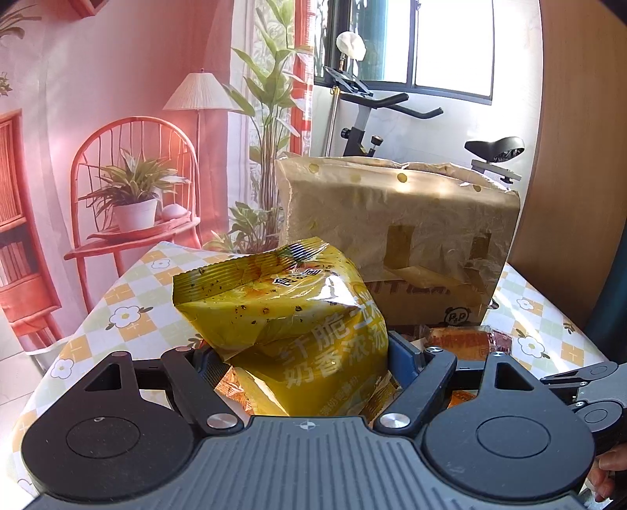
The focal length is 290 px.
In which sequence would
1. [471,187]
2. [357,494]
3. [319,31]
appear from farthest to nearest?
[319,31]
[471,187]
[357,494]

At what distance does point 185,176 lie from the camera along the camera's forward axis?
0.800 meters

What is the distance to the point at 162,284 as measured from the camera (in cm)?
46.7

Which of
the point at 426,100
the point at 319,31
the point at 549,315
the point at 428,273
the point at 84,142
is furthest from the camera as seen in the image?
the point at 319,31

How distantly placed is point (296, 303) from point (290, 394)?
0.035 meters

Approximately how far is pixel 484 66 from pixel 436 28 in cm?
35.5

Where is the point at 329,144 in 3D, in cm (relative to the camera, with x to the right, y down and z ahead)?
(12.6, -68.5, 158.1)

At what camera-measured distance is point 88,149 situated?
0.548 metres

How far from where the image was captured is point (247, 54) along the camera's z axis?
2.486 feet

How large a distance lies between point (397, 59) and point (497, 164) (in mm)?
906

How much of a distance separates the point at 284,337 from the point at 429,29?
175.2cm

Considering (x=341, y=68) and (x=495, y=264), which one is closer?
(x=495, y=264)

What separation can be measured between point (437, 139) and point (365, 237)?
3.948 feet

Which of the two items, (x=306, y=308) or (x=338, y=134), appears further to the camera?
(x=338, y=134)

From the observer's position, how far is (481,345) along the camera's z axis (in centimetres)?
28.9

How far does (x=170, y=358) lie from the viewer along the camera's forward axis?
0.088 m

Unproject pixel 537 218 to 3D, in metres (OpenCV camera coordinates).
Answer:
(0.569, -0.113, 0.549)

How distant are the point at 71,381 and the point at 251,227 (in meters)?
0.870

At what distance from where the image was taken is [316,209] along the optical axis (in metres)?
0.279

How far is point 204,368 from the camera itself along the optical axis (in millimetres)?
98

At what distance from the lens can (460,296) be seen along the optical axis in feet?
1.090

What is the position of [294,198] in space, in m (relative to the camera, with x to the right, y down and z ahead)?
(-0.013, -0.062, 0.274)
